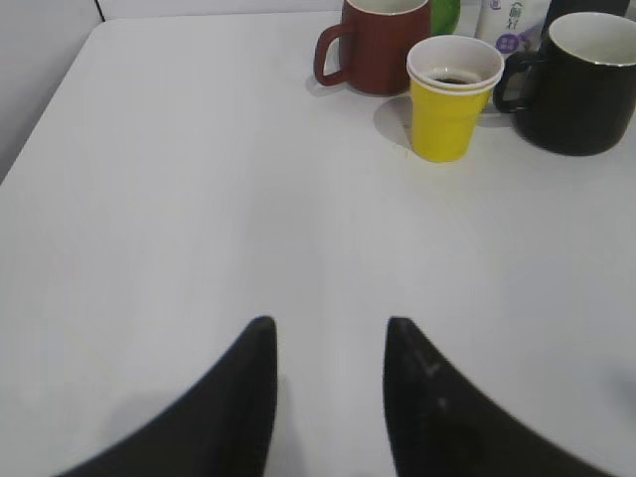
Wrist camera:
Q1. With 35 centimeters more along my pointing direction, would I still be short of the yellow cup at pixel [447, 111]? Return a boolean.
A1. False

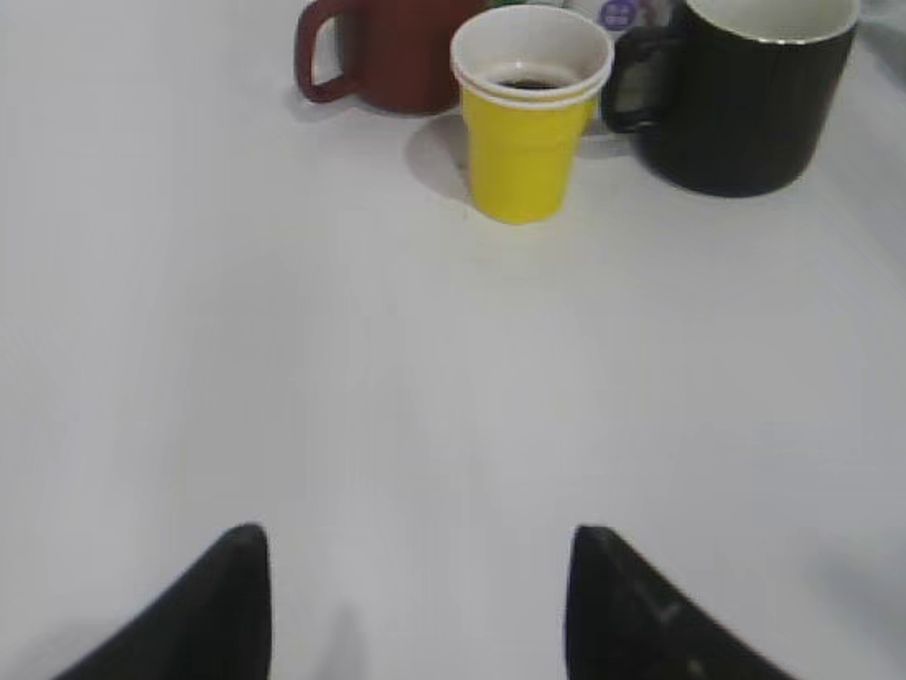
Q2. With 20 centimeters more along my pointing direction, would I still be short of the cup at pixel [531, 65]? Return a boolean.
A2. True

